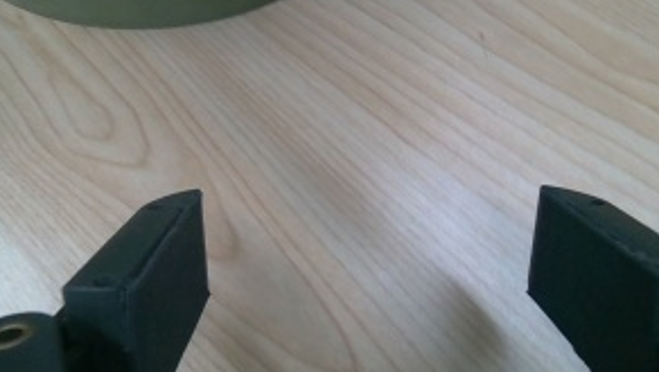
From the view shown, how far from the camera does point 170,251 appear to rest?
0.076 meters

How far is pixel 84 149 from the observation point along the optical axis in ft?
0.436

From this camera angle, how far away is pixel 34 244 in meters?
0.120

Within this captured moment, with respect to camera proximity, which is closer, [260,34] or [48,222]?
[48,222]

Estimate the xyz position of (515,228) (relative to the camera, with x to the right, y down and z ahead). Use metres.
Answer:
(0.048, 0.011, 0.127)

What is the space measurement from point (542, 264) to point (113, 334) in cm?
7.3

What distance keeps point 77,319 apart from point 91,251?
0.064 meters

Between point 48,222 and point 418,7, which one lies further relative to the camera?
point 418,7

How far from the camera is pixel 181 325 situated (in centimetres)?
8.1

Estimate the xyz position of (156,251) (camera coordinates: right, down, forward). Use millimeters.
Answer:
(-25, 10, 72)

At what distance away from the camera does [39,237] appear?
4.77 inches

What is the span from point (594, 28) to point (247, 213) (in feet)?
0.419

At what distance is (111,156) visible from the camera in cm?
13.2

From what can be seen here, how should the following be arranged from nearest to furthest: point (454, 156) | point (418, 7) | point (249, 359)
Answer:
point (249, 359) < point (454, 156) < point (418, 7)

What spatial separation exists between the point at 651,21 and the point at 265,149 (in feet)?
0.444

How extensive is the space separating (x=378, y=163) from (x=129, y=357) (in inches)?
3.37

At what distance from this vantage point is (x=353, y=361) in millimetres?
111

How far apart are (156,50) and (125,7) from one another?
15 mm

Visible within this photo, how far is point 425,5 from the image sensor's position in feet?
0.530

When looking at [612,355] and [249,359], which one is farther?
[249,359]

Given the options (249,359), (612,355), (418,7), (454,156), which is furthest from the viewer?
(418,7)

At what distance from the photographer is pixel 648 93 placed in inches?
5.84

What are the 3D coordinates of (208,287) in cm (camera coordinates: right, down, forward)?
(-2.9, 2.4, 11.7)
